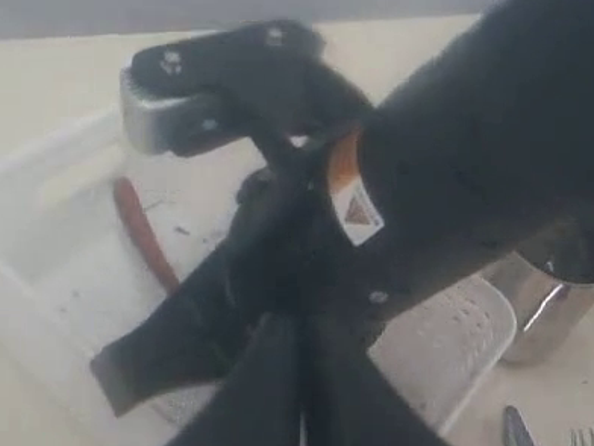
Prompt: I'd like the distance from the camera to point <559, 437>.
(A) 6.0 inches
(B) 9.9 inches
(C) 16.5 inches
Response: C

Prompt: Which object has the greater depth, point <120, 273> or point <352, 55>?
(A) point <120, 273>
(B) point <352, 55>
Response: B

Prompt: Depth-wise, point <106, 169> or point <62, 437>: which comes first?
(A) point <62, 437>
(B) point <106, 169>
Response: A

